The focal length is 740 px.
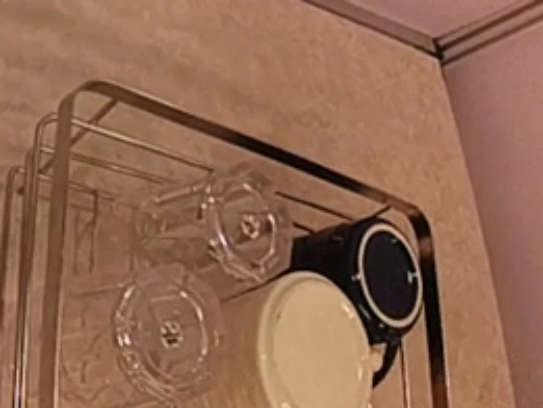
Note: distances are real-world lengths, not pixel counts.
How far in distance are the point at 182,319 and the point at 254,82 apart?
1.065 ft

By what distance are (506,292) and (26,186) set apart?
0.680 metres

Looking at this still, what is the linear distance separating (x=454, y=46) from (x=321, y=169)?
0.594 m

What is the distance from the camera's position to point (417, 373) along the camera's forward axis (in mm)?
677

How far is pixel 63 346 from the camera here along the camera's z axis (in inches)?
14.20

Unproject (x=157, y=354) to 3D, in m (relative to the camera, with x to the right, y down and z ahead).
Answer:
(-0.050, 0.068, 0.322)

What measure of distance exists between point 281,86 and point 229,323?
312mm

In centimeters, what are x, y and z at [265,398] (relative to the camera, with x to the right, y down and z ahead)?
(-0.2, 10.0, 37.1)

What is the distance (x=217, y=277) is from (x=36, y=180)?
13.1 cm

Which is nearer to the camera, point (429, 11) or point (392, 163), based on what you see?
point (392, 163)

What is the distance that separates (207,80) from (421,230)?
20.3 centimetres

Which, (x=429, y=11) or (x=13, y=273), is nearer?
(x=13, y=273)

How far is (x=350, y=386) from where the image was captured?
42.0 centimetres

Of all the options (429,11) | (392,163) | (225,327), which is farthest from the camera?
(429,11)

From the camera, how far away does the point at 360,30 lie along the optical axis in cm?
79.1

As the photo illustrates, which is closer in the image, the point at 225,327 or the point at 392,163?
the point at 225,327

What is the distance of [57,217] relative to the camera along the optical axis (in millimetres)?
313

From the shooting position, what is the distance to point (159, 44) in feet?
1.796

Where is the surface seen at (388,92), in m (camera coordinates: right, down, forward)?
(0.128, -0.120, 0.792)

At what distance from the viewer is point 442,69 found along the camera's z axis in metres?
1.004

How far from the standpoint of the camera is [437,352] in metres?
0.509

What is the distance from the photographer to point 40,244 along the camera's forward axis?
42.3 centimetres

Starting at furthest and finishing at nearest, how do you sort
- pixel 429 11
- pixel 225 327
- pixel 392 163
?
1. pixel 429 11
2. pixel 392 163
3. pixel 225 327
